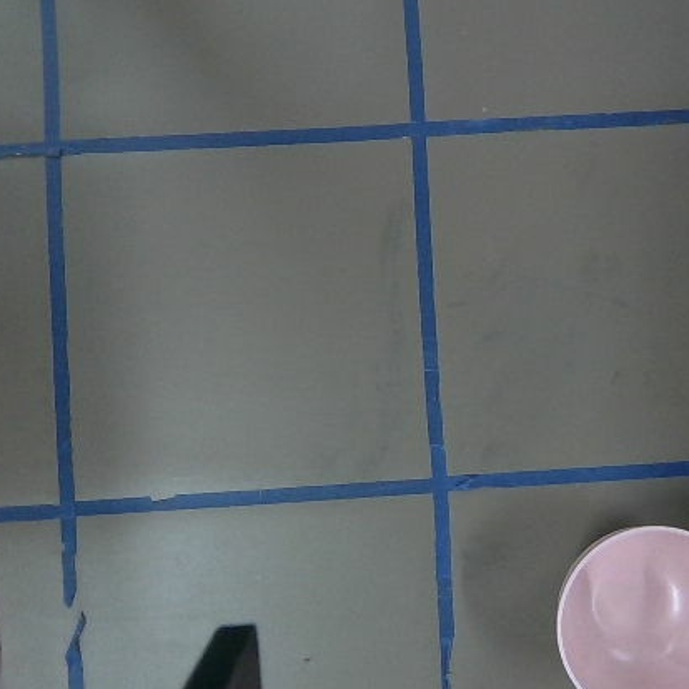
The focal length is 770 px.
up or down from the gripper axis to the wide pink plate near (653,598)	Down
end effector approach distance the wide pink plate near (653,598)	0.336 metres
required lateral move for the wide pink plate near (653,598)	Right
